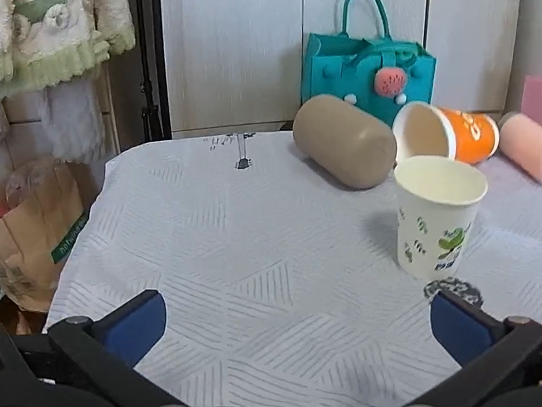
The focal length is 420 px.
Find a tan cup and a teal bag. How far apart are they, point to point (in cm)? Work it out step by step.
Tan cup: pixel (343, 142), depth ~ 41.4 cm
Teal bag: pixel (367, 71), depth ~ 88.0 cm
Offset across the image ~ 24.6 cm
Depth offset = 88.0 - 41.4 = 46.6 cm
Straight-line distance = sqrt(offset across the image**2 + depth offset**2) = sqrt(24.6**2 + 46.6**2) = 52.7 cm
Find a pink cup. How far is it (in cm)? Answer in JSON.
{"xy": [536, 149], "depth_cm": 46.2}
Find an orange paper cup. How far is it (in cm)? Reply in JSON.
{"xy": [449, 133], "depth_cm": 41.4}
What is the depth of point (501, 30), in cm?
112.9
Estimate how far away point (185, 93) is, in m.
1.017
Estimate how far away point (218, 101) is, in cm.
104.7
